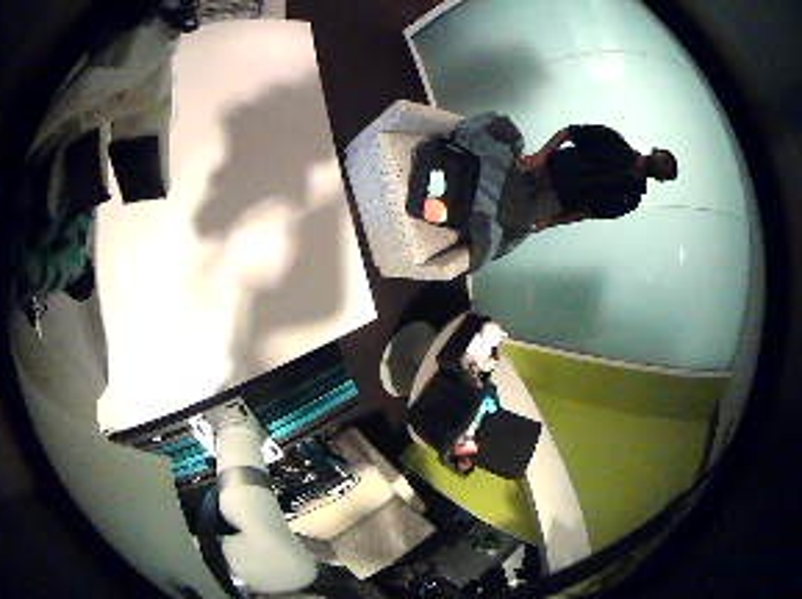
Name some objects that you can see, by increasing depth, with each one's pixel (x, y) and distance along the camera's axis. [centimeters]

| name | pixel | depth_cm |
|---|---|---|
| black bag | [506, 442] | 68.1 |
| black bag | [445, 409] | 81.8 |
| orange round object | [434, 209] | 84.3 |
| white round stool | [403, 356] | 155.6 |

